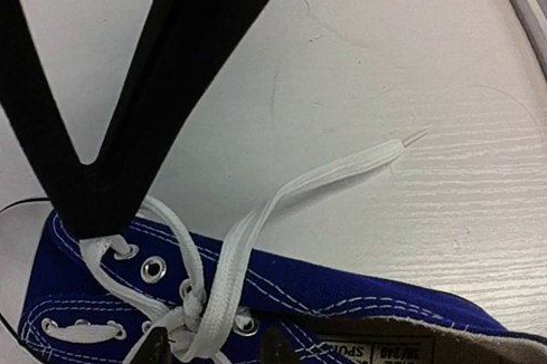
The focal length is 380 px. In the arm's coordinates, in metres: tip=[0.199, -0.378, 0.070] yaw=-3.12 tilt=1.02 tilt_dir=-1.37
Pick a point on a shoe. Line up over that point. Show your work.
Shoe: pixel (392, 350)
Spot straight below the gripper: (232, 341)
Offset right in the picture: about 0.053 m
Offset up in the picture: about -0.007 m
Picture right, in the arm's axes = (cos(yaw), sin(yaw)) = (cos(-3.12), sin(-3.12)) = (-1.000, -0.022)
Picture up, in the arm's axes = (-sin(yaw), cos(yaw)) = (0.022, -1.000)
Move = offset right * picture right + offset up * picture up = 0.053 * (-1.000, -0.022) + (-0.007) * (0.022, -1.000) = (-0.053, 0.006) m
Target = tip + move = (0.199, -0.378) + (-0.053, 0.006) = (0.146, -0.372) m
Length of the move = sqrt((-0.053)^2 + 0.006^2) = 0.053 m
Lined up before the move (within 0.02 m)? 0.053 >= 0.02, so no
